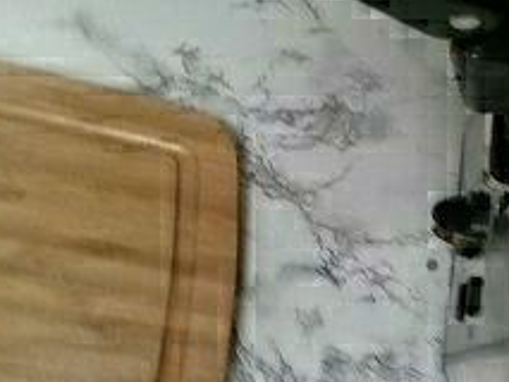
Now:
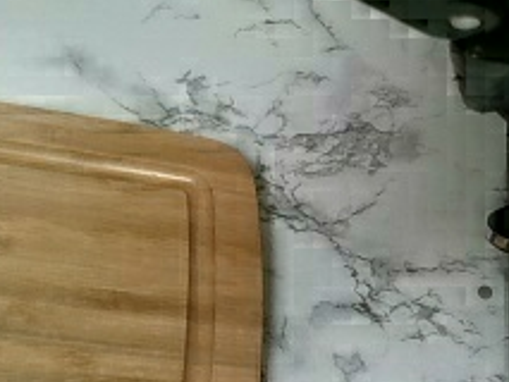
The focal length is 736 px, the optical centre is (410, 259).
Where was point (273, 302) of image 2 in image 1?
[247, 259]
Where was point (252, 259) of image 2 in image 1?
[230, 223]
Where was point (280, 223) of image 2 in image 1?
[257, 189]
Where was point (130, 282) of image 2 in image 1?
[124, 236]
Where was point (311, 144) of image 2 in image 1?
[290, 119]
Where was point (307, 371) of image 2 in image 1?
[272, 321]
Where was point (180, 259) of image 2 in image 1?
[168, 219]
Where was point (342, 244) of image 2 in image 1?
[311, 213]
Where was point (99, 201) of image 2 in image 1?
[100, 163]
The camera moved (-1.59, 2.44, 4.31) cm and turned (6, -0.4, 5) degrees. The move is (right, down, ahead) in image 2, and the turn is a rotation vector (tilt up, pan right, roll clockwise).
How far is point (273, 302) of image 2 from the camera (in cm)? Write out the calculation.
In image 1: (247, 259)
Lens distortion: small
Without the rotation = (247, 259) rotated by (-6, 0.4, -5) degrees = (255, 350)
Shift in y = 350 − 302 = 48 px
Pixels from centre = 350 − 259 = 91 px
Depth = (focal length × move down − pixels from centre × move ahead) / shift = (736 × 2.44 − 91 × 4.31) / 48 = (1795.84 − 392.21) / 48 = 1403.63 / 48 = 29.2 cm
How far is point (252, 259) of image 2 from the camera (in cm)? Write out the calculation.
In image 1: (230, 223)
Lens distortion: small
Without the rotation = (230, 223) rotated by (-6, 0.4, -5) degrees = (236, 316)
Shift in y = 316 − 259 = 57 px
Pixels from centre = 316 − 259 = 57 px
Depth = (focal length × move down − pixels from centre × move ahead) / shift = (736 × 2.44 − 57 × 4.31) / 57 = (1795.84 − 245.67) / 57 = 1550.17 / 57 = 27.2 cm
